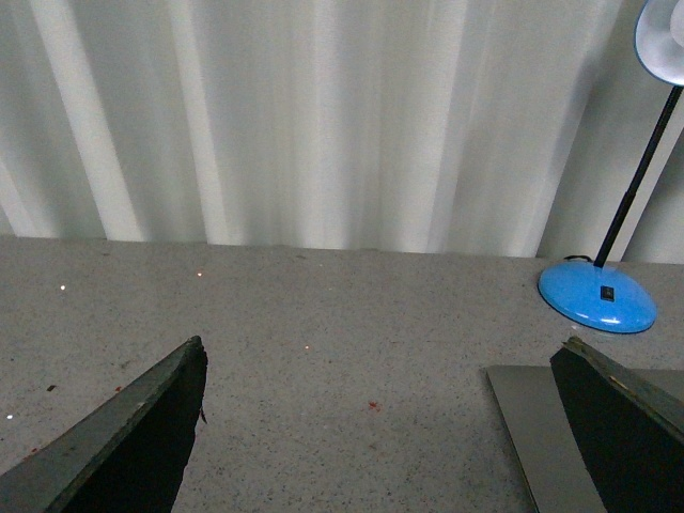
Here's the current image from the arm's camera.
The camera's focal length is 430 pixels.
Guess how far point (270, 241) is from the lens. 0.664 m
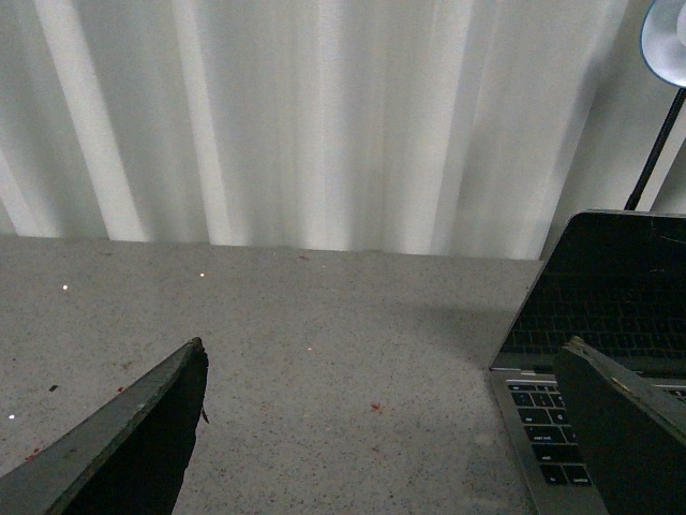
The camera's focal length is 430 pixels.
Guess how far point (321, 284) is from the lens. 0.570 m
